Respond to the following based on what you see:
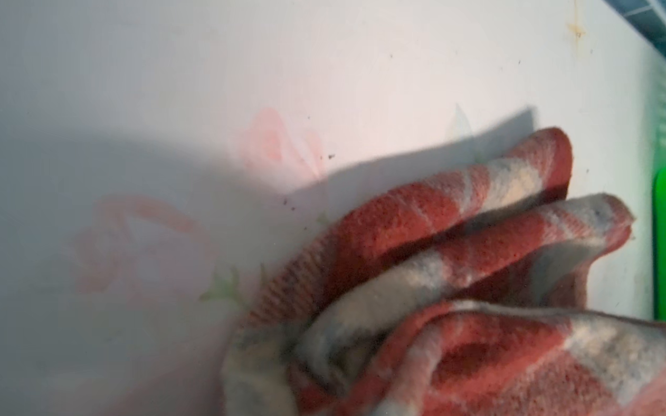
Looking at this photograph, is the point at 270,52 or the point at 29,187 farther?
the point at 270,52

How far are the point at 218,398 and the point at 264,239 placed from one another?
35 mm

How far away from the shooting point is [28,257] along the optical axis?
0.064 m

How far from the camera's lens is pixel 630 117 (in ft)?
0.973

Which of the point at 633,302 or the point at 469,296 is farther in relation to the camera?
the point at 633,302

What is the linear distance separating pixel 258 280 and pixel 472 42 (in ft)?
0.410

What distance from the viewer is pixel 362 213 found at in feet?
0.340

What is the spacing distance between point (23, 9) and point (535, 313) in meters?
0.133

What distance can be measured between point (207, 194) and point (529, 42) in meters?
0.179

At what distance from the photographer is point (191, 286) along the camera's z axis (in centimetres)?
7.9

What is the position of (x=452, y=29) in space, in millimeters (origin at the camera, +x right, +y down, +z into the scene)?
(47, -66, 136)

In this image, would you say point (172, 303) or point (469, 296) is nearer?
point (172, 303)

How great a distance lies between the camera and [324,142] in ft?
0.327

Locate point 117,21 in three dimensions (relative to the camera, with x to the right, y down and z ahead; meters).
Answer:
(-0.042, -0.034, 0.070)

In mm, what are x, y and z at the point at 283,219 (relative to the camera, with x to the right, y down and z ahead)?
(-13, 3, 92)

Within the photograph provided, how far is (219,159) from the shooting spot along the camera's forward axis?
82 mm

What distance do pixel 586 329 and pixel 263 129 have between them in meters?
0.108

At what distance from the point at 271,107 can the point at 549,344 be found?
0.320 ft

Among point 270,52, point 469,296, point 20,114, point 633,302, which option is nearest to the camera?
point 20,114

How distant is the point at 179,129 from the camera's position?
0.253 feet

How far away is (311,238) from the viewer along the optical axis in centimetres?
9.8

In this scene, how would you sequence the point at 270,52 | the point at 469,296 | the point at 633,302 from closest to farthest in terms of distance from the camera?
the point at 270,52, the point at 469,296, the point at 633,302

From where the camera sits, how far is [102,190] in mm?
70
